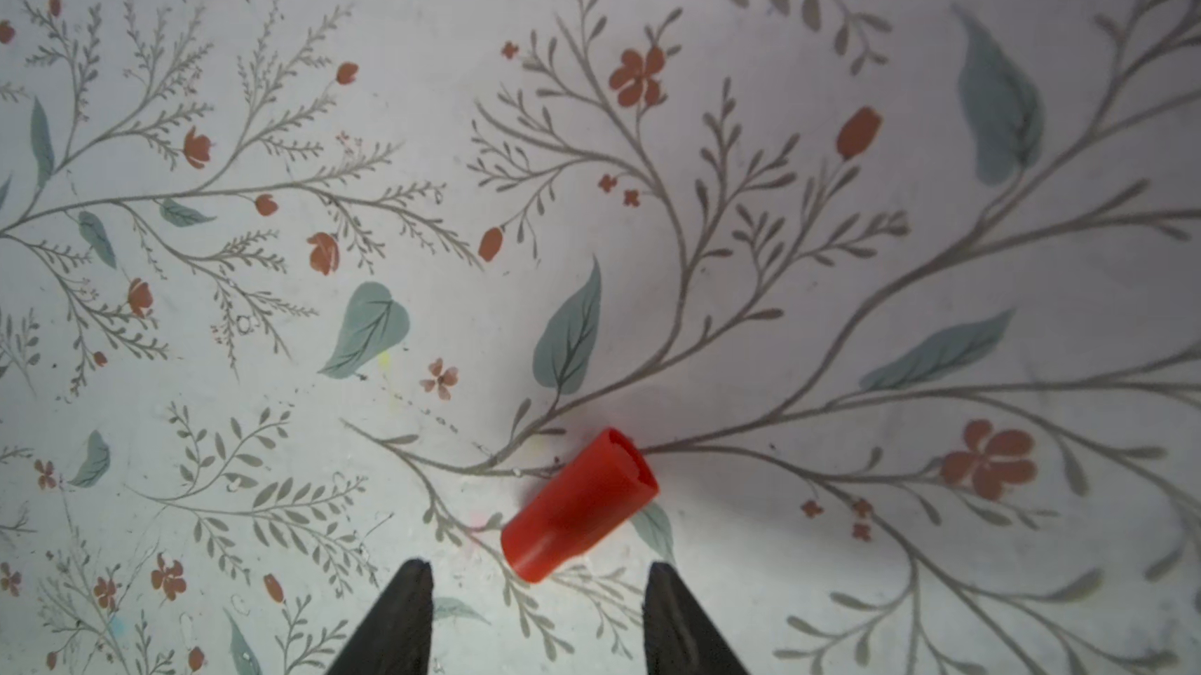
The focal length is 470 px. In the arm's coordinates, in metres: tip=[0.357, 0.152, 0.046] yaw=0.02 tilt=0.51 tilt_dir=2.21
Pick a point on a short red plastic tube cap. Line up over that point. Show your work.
Short red plastic tube cap: at (600, 491)
Going straight down, the gripper lands at: (559, 536)
Gap right in the picture ≈ 0.010 m
Gap up in the picture ≈ 0.013 m
Picture right, in the arm's axes = (cos(yaw), sin(yaw)) = (cos(0.02), sin(0.02)) = (1.000, 0.020)
Picture up, in the arm's axes = (-sin(yaw), cos(yaw)) = (-0.020, 1.000)
Move = gap right * picture right + gap up * picture up = 0.010 * (1.000, 0.020) + 0.013 * (-0.020, 1.000) = (0.010, 0.013) m
Target = tip + move = (0.357, 0.152) + (0.010, 0.013) = (0.367, 0.165) m
Distance to move = sqrt(0.010^2 + 0.013^2) = 0.016 m
Lined up already (within 0.02 m)? 0.016 < 0.02, so yes
